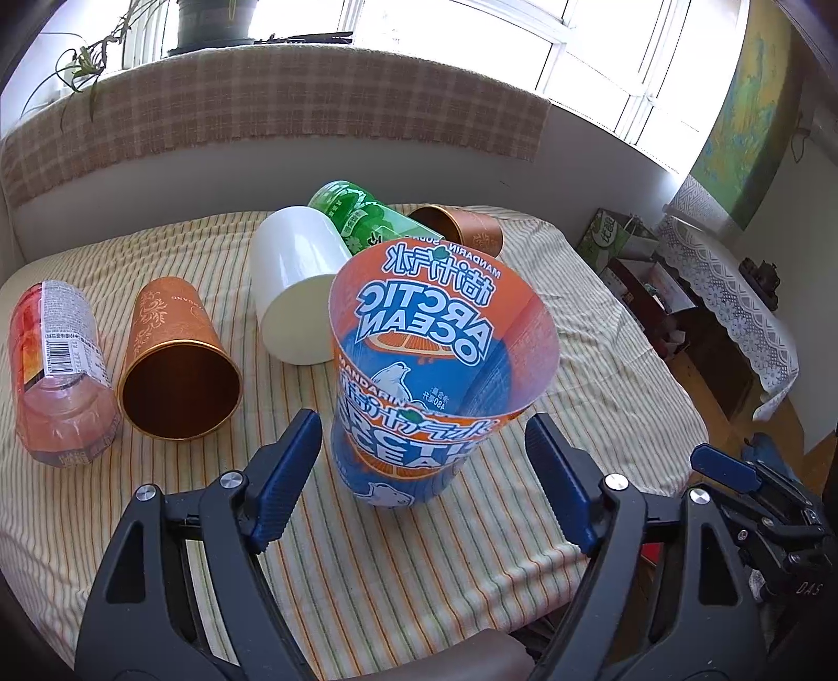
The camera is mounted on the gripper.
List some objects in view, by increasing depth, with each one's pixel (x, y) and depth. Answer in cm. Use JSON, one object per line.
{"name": "copper cup", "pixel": [178, 381], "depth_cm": 15.1}
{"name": "white cup", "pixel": [296, 253], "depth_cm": 16.8}
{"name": "green can", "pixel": [363, 222], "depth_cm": 23.3}
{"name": "copper cup", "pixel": [483, 233], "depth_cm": 26.8}
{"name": "cardboard box", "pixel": [651, 296], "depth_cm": 54.2}
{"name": "cardboard box", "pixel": [609, 234], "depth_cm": 65.3}

